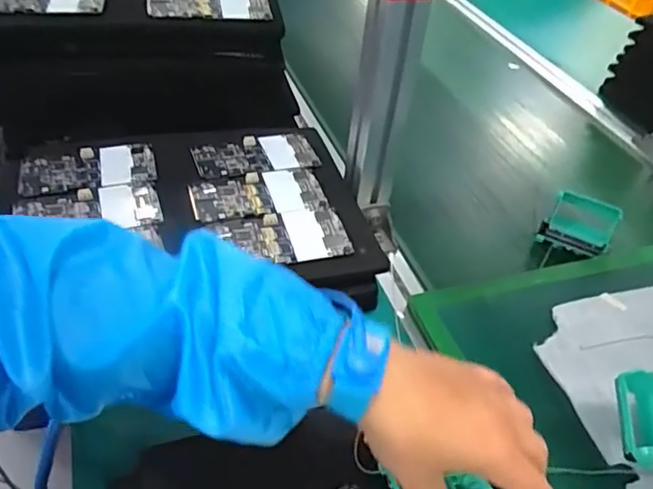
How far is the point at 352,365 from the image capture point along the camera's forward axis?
28.6cm

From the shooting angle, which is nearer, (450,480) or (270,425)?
(270,425)

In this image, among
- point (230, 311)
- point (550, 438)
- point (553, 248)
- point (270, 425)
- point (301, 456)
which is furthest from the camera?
point (553, 248)

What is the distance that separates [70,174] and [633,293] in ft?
1.858

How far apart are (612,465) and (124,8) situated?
0.601 meters

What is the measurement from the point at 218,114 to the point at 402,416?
47.4 centimetres

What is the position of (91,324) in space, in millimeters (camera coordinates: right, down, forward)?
(-128, 43, 308)

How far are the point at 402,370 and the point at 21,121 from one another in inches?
19.95

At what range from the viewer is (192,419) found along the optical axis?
300 millimetres

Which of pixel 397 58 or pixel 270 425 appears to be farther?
pixel 397 58

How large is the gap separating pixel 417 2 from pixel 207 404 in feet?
1.177

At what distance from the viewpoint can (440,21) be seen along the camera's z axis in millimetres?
963

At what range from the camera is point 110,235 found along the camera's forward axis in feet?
1.069

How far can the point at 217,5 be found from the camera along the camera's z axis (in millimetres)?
610

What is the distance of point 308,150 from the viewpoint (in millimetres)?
640

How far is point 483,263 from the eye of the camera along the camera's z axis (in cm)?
70.4

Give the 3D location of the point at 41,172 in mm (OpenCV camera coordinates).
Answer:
(-281, -72, 558)

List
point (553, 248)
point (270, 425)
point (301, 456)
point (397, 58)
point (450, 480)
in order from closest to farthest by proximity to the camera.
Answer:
point (270, 425) → point (450, 480) → point (301, 456) → point (397, 58) → point (553, 248)

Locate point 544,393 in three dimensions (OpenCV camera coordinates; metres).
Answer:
(0.183, 0.126, 0.494)

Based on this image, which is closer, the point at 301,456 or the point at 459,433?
the point at 459,433

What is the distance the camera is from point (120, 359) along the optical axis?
0.303 metres

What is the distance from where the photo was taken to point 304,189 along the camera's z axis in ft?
1.943

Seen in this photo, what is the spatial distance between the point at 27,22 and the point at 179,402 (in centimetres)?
43.3
